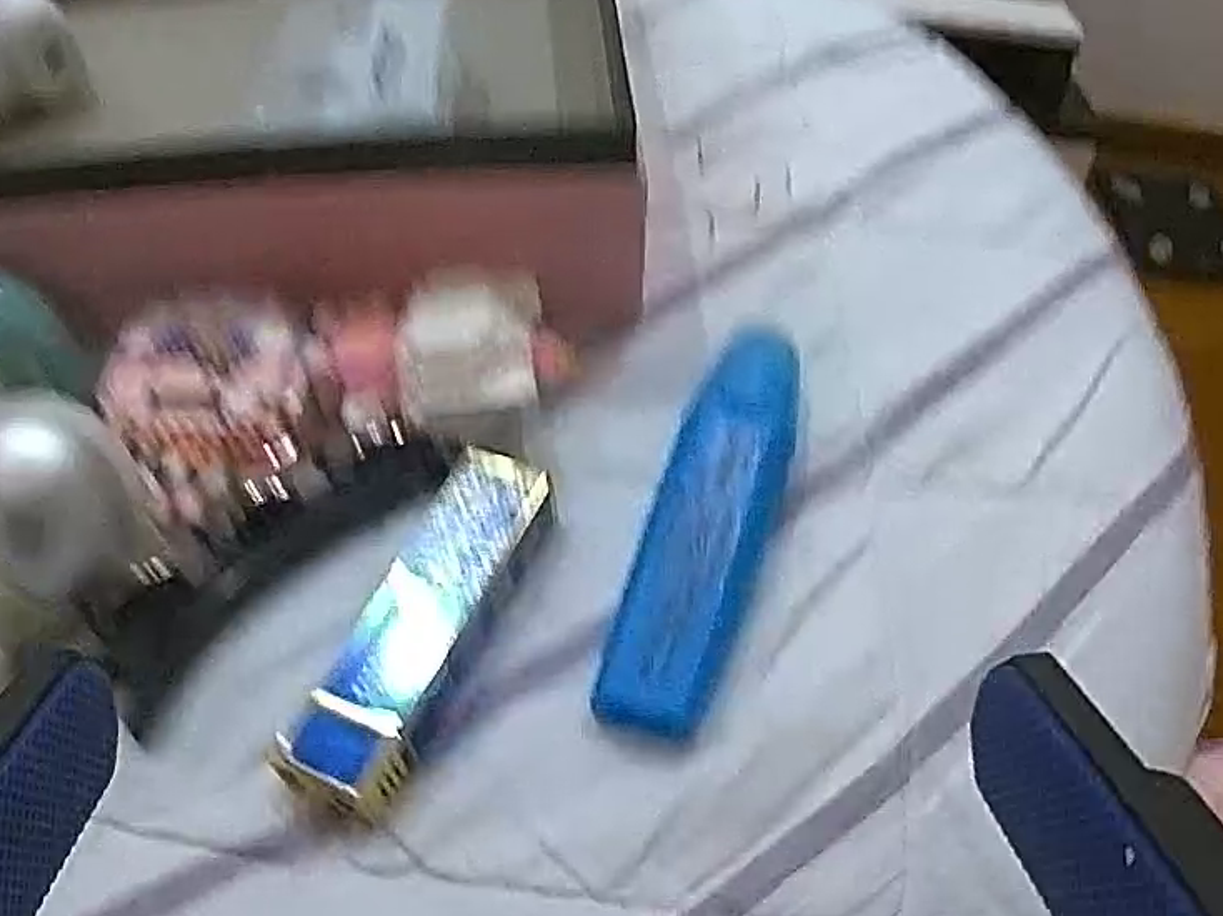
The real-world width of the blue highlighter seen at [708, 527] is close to 24 mm.
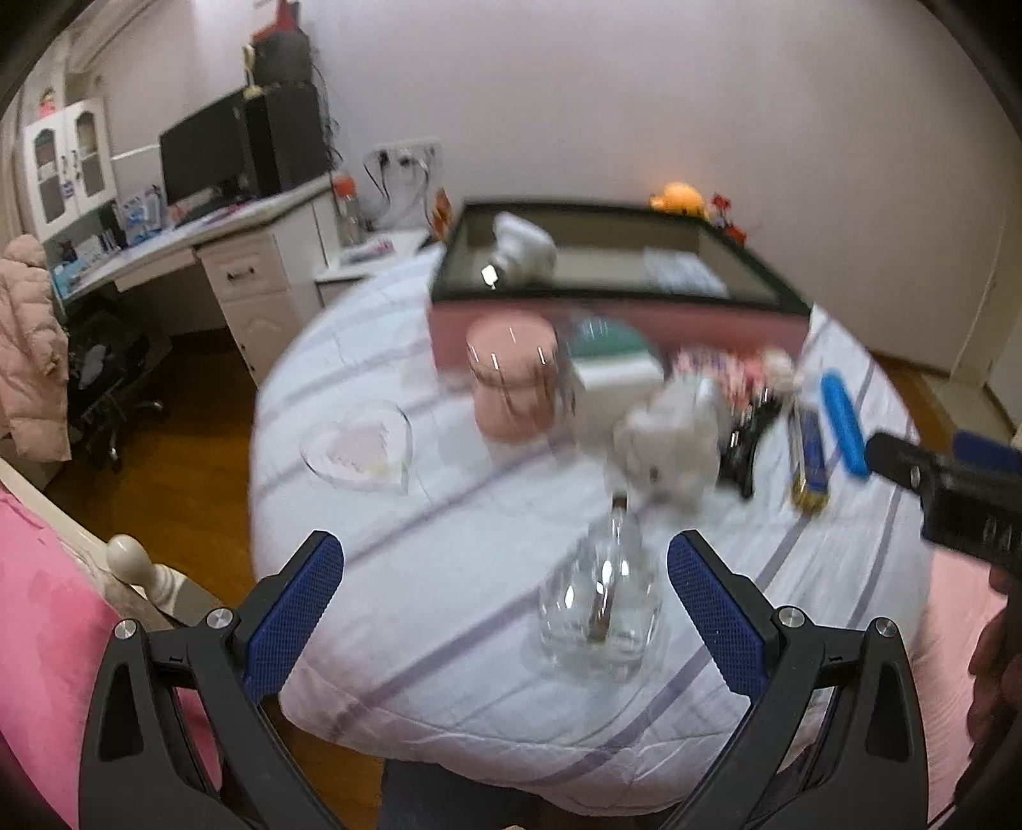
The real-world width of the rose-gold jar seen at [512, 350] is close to 40 mm.
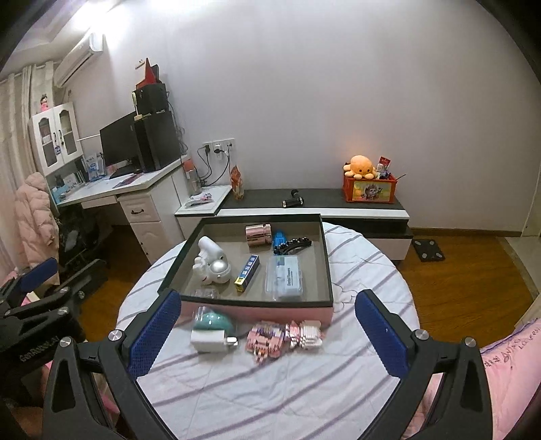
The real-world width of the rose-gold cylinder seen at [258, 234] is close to 53 mm.
